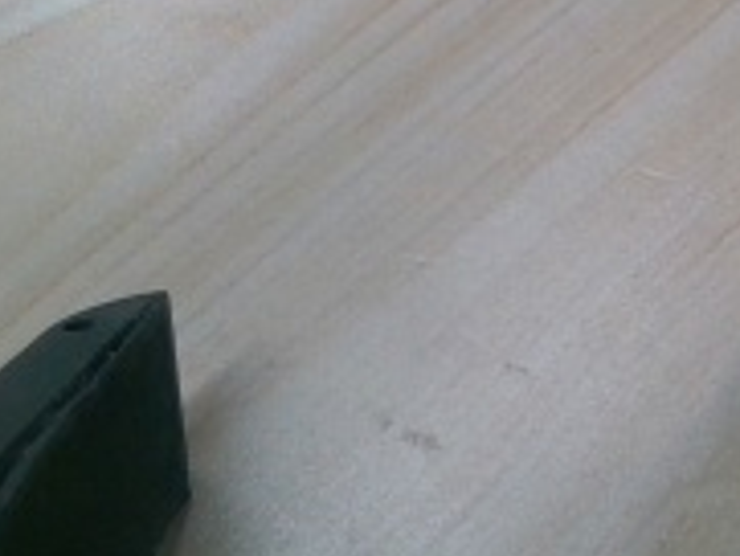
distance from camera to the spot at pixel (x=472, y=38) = 13.6 cm
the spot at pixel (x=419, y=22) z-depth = 13.9 cm
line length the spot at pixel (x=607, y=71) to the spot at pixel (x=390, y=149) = 3.5 cm
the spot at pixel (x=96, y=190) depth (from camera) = 12.7 cm
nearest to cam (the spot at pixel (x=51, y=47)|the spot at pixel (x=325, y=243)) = the spot at pixel (x=325, y=243)
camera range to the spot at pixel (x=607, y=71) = 13.2 cm
